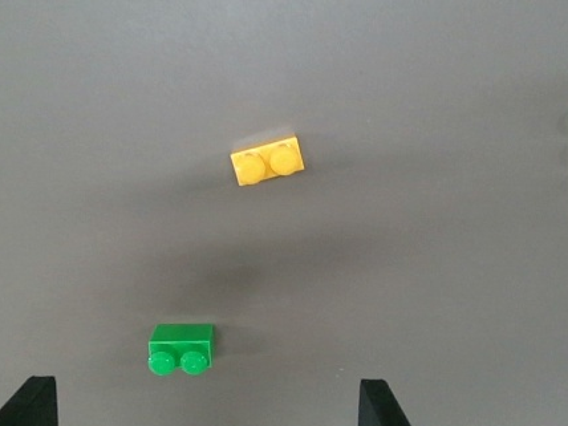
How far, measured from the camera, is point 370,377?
0.575m

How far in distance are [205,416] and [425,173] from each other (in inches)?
14.03

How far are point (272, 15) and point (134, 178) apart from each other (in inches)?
8.07

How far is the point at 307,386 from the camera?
57.5cm

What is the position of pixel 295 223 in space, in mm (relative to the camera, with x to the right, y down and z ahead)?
(10, 10, 523)

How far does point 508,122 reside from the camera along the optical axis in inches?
20.05

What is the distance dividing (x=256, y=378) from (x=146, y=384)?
0.122 meters

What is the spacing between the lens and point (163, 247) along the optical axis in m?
0.521

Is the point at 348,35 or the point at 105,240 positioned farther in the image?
the point at 105,240

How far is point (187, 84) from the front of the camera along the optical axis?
0.480m

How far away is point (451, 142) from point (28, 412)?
0.462 meters

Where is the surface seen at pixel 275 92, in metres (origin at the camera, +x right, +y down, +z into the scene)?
(-0.009, -0.115, 0.487)

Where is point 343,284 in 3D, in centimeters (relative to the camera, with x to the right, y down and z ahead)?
(6.0, 7.4, 54.4)

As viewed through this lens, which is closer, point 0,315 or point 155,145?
point 155,145

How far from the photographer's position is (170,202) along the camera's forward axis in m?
0.509

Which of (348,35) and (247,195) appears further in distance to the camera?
(247,195)

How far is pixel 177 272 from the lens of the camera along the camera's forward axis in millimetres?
530

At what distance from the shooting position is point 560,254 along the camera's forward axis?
549 mm

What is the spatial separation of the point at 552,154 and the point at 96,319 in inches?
19.44

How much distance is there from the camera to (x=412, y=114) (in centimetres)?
50.1

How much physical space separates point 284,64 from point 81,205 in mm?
244
